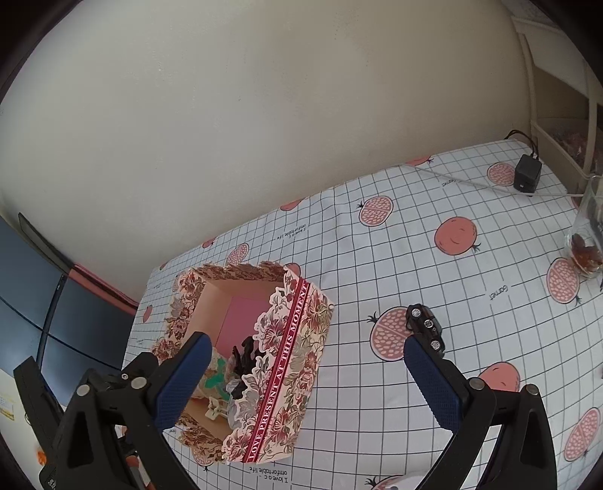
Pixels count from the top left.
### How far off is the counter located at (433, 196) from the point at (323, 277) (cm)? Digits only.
22.4

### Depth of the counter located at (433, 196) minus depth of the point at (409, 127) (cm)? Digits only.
-10.0

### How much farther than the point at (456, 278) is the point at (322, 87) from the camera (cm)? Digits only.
13.2

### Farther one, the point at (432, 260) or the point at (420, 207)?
point at (420, 207)

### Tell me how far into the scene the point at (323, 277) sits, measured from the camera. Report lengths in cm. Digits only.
34.3

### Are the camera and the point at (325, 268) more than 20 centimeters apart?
Yes

